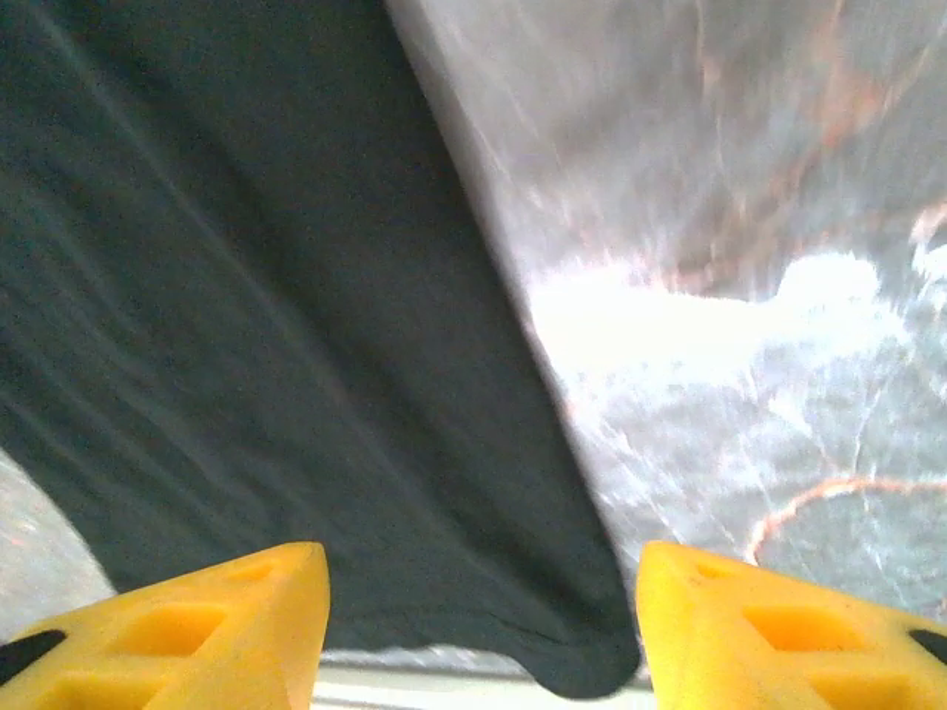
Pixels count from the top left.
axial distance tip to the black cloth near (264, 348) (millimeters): 90
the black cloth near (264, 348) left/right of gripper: left
